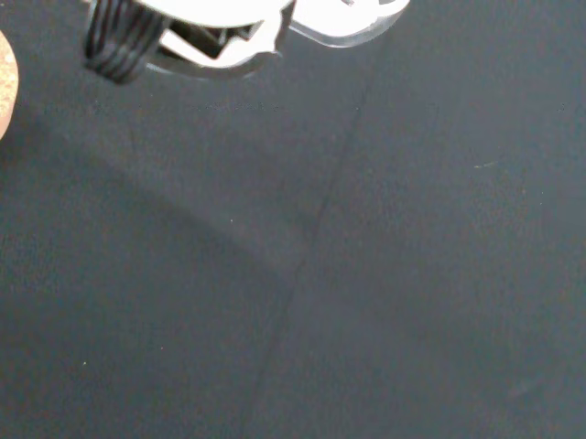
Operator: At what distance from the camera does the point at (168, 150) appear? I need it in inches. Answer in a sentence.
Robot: It's roughly 12.6 inches from the lens.
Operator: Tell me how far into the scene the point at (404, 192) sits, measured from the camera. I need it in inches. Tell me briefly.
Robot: Depth: 16.2 inches.
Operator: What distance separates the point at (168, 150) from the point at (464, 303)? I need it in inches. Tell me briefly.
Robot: Straight line: 9.5 inches.
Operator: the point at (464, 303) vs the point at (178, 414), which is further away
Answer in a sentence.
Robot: The point at (464, 303) is further.
